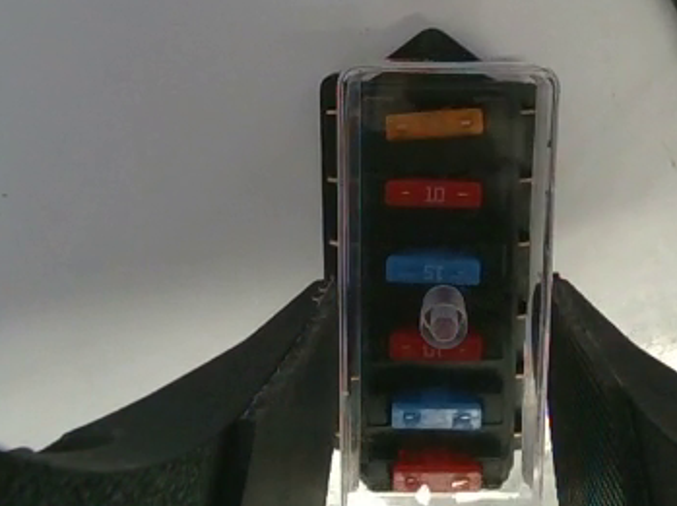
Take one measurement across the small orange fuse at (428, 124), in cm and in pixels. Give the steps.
Real size ≈ 1.8 cm
Opposite edges: (386, 128), (483, 121)
Size in the image = √((483 - 386)² + (128 - 121)²) = 97 px
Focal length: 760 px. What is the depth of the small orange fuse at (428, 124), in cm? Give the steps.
Distance = focal length · real size / size in the image = 760 · 1.8 / 97 = 14.1 cm
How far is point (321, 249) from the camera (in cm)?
18.9
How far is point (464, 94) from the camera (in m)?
0.145
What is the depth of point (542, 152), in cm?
14.8
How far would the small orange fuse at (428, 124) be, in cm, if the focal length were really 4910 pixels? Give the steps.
Distance = focal length · real size / size in the image = 4910 · 1.8 / 97 = 91.1 cm
